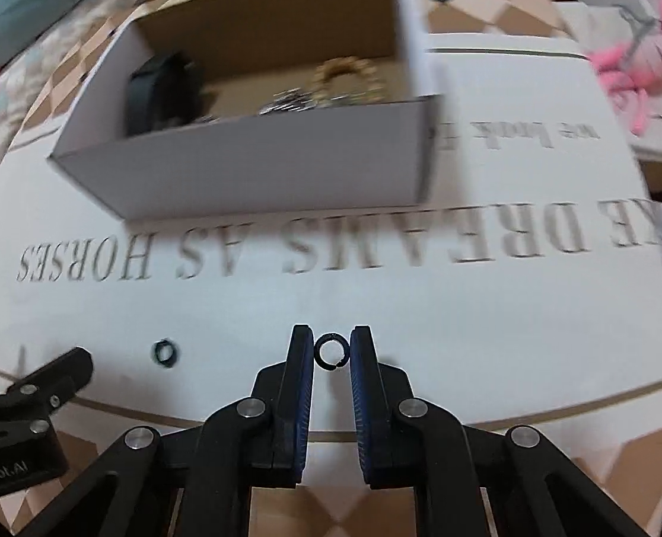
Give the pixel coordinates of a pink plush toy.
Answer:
(654, 59)

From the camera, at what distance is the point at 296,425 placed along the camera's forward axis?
73 millimetres

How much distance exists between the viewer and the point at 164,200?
173 millimetres

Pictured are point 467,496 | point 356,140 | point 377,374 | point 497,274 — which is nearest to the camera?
point 467,496

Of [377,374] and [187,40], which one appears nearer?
[377,374]

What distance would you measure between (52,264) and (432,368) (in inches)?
9.71

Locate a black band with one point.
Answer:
(155, 93)

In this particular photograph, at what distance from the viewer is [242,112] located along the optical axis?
0.21 m

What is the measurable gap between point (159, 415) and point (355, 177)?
14.6 cm

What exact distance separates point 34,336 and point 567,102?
38.3cm

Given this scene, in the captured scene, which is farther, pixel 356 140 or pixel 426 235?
pixel 426 235

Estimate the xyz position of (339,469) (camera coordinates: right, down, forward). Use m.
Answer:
(0.003, 0.085, 0.137)

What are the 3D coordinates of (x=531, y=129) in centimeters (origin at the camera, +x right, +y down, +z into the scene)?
(11.6, -7.8, 17.7)

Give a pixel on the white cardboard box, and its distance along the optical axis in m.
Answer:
(262, 163), 0.144 m

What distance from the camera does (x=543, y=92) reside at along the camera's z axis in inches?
7.30

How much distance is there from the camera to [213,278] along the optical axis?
177mm

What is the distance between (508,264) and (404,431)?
112 millimetres

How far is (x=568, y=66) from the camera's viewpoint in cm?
19.0

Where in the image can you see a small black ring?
[331, 351]

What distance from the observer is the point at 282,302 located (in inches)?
6.56

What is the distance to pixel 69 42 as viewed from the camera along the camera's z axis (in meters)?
0.36

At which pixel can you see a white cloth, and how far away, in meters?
(452, 315), 0.152 meters
